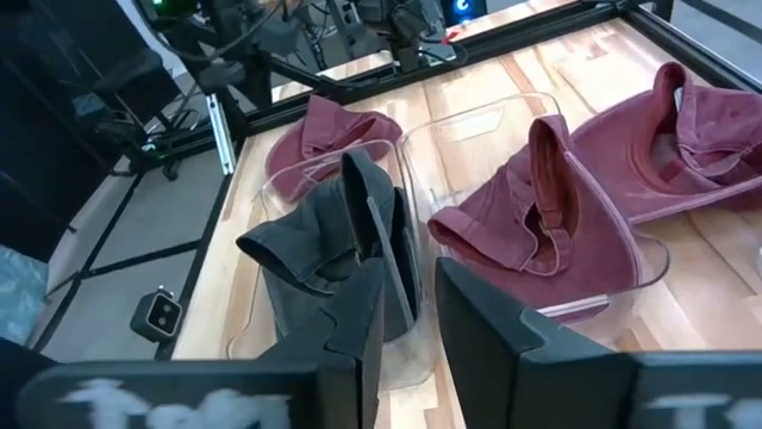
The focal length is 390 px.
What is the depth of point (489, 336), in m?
0.070
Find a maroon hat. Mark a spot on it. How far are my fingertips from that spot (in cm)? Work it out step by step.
Where the fingertips would meet: at (415, 278), depth ≈ 10.9 cm
Maroon hat: at (331, 129), depth ≈ 65.5 cm
Forward = object depth − fingertip depth = 65.5 − 10.9 = 54.6 cm
Right of the fingertips ≈ -8.9 cm
Down from the fingertips ≈ -15.9 cm
Straight-line distance = √(forward² + right² + down²) = √(54.6² + (-8.9)² + (-15.9)²) = 57.6 cm
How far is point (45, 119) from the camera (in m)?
2.401
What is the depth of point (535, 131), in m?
0.363
